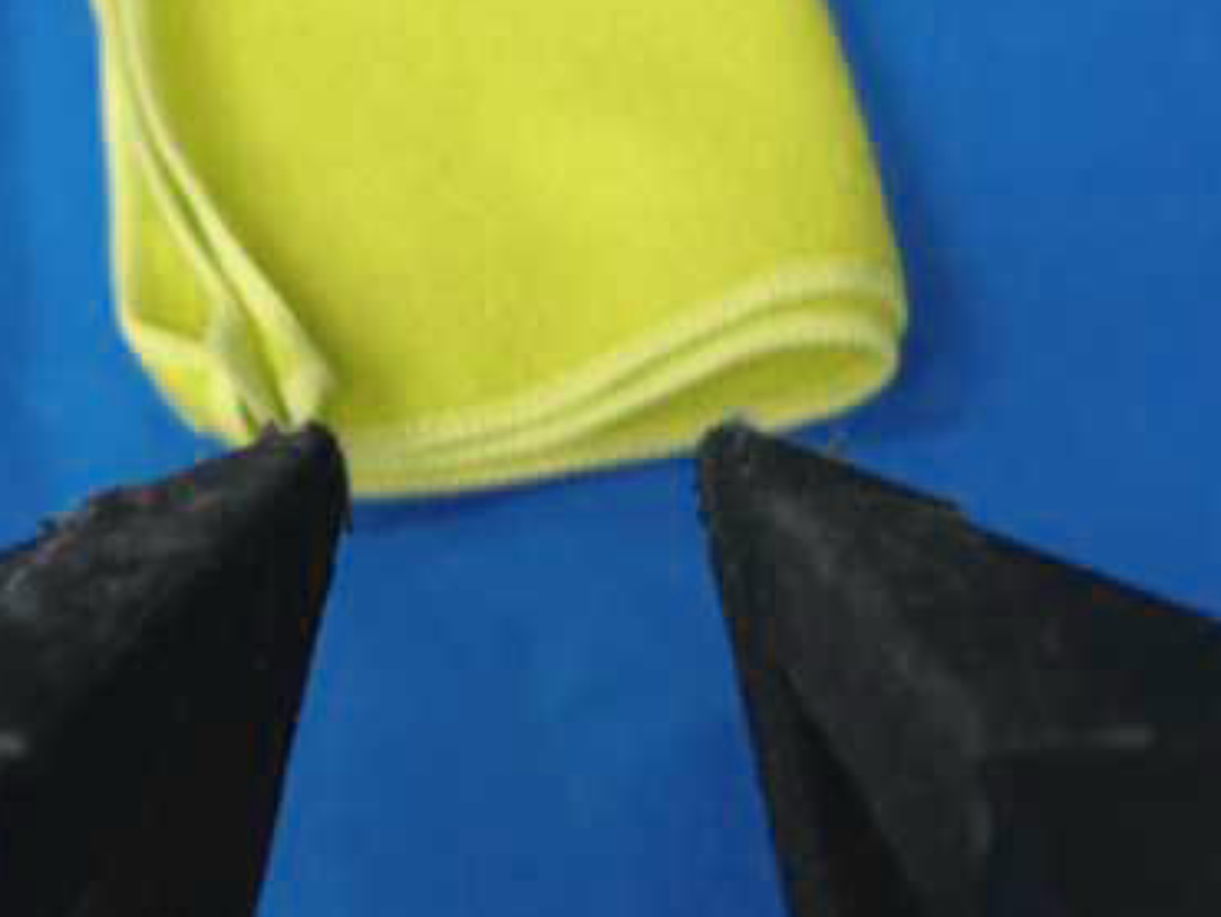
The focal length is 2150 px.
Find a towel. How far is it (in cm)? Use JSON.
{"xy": [483, 123], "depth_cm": 39.8}
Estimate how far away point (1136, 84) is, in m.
0.399
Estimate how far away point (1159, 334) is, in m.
0.368
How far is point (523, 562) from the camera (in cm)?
35.7
